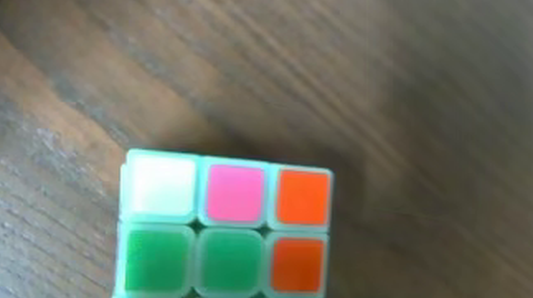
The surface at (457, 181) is 0.000m above the table.
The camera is 0.202m above the table.
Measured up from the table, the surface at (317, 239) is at 0.056m.
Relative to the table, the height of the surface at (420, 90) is 0.000m.
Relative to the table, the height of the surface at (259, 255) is 0.057m.
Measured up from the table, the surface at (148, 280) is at 0.056m.
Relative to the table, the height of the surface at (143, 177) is 0.056m.
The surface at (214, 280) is 0.057m above the table.
